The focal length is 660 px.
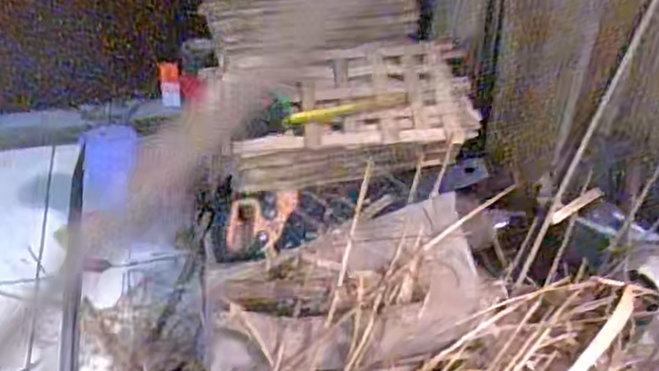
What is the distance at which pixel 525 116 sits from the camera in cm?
115.2

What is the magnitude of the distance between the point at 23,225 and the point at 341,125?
658 millimetres

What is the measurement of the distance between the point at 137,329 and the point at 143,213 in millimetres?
226

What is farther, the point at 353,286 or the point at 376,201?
the point at 376,201

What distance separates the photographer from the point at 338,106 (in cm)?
105.6

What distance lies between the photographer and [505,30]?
114.2 cm

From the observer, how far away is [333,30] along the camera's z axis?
116.1 centimetres

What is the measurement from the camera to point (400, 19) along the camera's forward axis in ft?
3.806

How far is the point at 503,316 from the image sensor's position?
934 millimetres

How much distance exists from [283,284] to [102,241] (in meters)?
0.414

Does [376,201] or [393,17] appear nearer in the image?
[376,201]

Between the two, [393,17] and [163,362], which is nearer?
[163,362]

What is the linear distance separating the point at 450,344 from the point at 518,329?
11.3cm

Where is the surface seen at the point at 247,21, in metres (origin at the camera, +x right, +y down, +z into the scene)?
(-0.142, -0.285, 1.155)

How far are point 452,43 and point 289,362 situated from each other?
620 millimetres

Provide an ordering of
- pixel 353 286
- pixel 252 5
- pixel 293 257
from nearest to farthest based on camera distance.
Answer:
pixel 353 286 < pixel 293 257 < pixel 252 5

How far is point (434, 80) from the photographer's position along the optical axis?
1.104 metres

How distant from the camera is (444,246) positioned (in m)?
0.956

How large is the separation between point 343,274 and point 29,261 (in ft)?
2.090

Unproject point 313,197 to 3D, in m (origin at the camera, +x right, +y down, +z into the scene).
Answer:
(-0.025, 0.018, 1.020)

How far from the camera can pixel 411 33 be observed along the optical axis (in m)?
1.165

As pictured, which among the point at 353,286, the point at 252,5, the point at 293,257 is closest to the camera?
the point at 353,286

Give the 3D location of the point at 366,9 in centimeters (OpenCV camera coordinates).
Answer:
(6.5, -30.7, 115.8)
